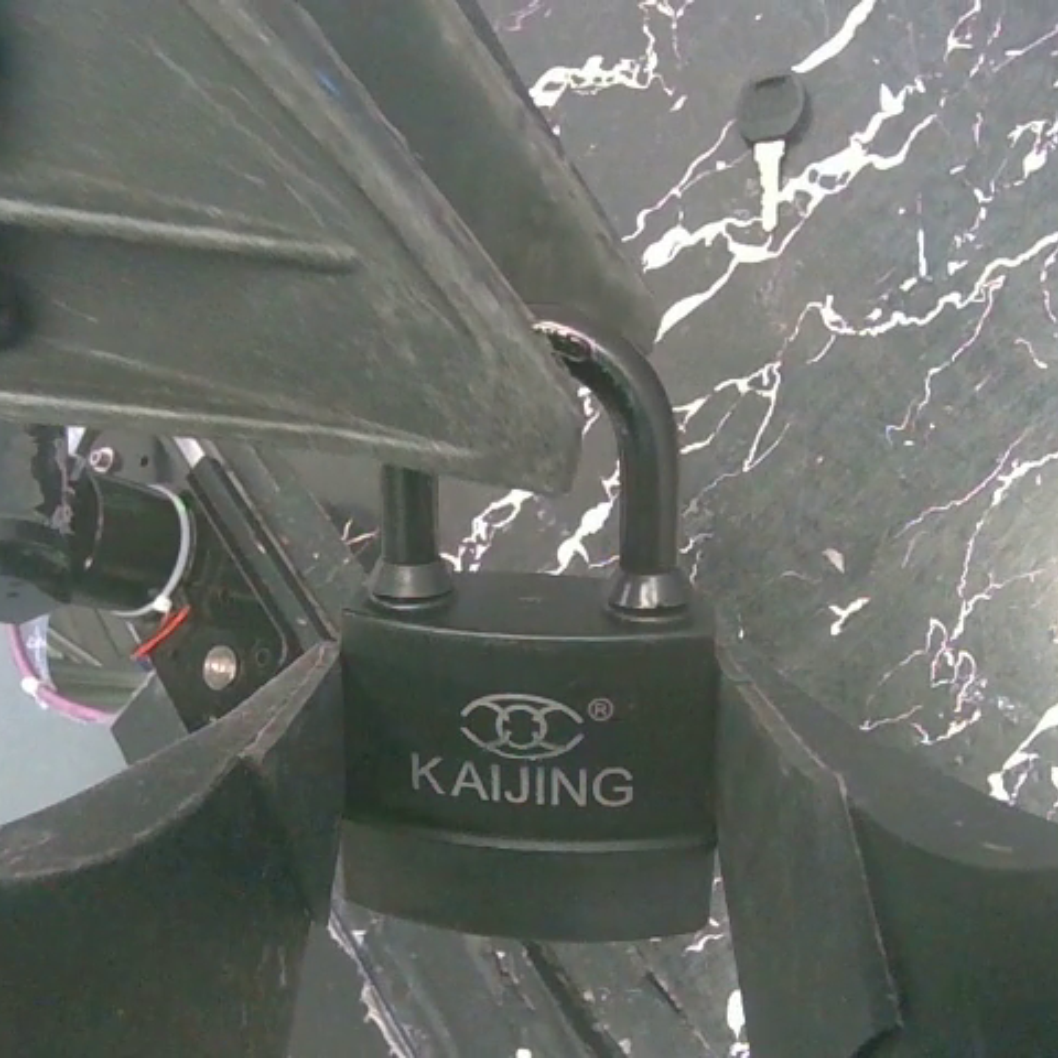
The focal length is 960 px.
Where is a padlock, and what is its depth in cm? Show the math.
Location: (527, 677)
Edges: (344, 632), (713, 632)
Apparent size = 713 - 344 = 369 px
Physical size: about 4.9 cm
Distance = focal length * physical size / apparent size = 960 * 4.9 / 369 = 12.7 cm
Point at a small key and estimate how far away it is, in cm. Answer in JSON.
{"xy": [774, 93], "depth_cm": 36.4}
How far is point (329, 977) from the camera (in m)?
0.382
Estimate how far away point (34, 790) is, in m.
0.494
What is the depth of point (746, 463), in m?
0.343
